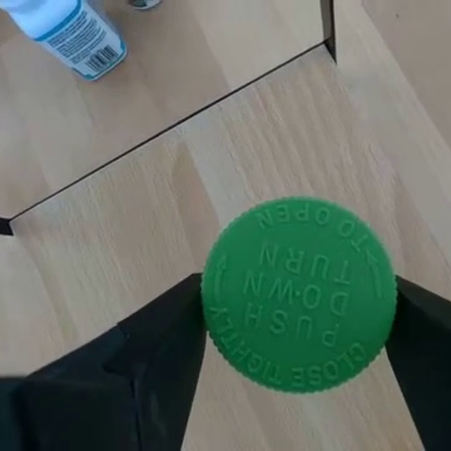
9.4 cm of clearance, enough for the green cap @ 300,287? yes
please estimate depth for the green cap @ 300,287 Its depth is about 8.8 cm.
